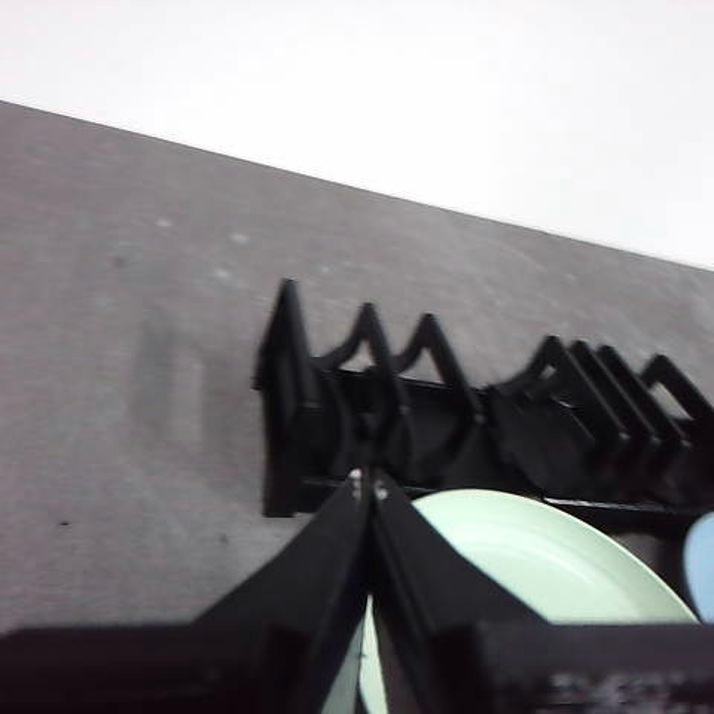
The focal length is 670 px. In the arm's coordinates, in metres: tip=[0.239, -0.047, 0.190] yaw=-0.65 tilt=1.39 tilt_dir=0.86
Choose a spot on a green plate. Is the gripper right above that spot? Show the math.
Green plate: at (549, 573)
Where the gripper would land: below the image
Gap right in the image ≈ 0.162 m
Gap up in the image ≈ 0.172 m
Image right, in the arm's axes = (cos(yaw), sin(yaw)) = (cos(-0.65), sin(-0.65)) = (0.796, -0.605)
Image up, in the arm's axes = (-sin(yaw), cos(yaw)) = (0.605, 0.796)
Move = gap right × image right + gap up × image up = 0.162 × (0.796, -0.605) + 0.172 × (0.605, 0.796) = (0.233, 0.039) m
Target = tip + move = (0.239, -0.047) + (0.233, 0.039) = (0.472, -0.008) m
Length of the move = √(0.233² + 0.039²) = 0.236 m
Lined up (within 0.02 m)? 0.236 ≥ 0.02, so no
